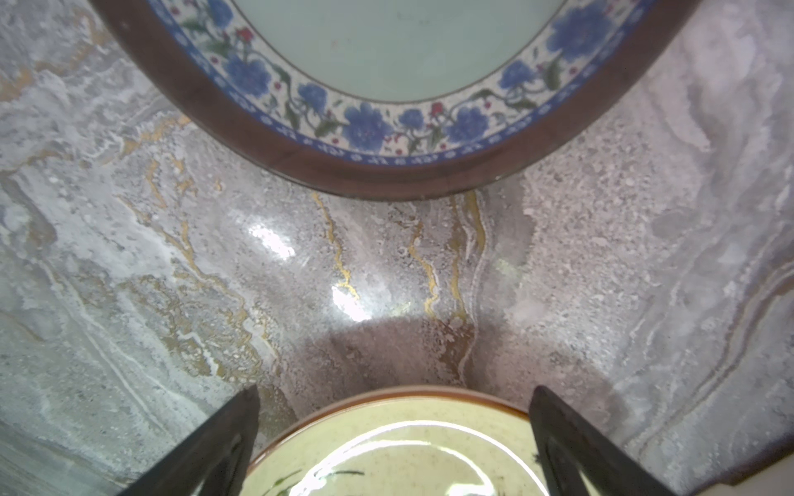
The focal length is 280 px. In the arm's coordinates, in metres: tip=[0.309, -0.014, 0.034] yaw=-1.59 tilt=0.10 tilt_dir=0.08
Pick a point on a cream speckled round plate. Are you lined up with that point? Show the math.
Cream speckled round plate: at (417, 422)
Spot straight below the gripper: (391, 349)
Gap right in the picture ≈ 0.010 m
Gap up in the picture ≈ -0.022 m
Picture right, in the arm's axes = (cos(yaw), sin(yaw)) = (cos(-1.59), sin(-1.59)) = (-0.019, -1.000)
Picture up, in the arm's axes = (-sin(yaw), cos(yaw)) = (1.000, -0.019)
Move = gap right × picture right + gap up × picture up = 0.010 × (-0.019, -1.000) + (-0.022) × (1.000, -0.019) = (-0.022, -0.010) m
New position = tip + move = (0.309, -0.014) + (-0.022, -0.010) = (0.287, -0.024) m
Distance to move = √((-0.022)² + (-0.010)²) = 0.024 m
Lined up (within 0.02 m)? 0.024 ≥ 0.02, so no
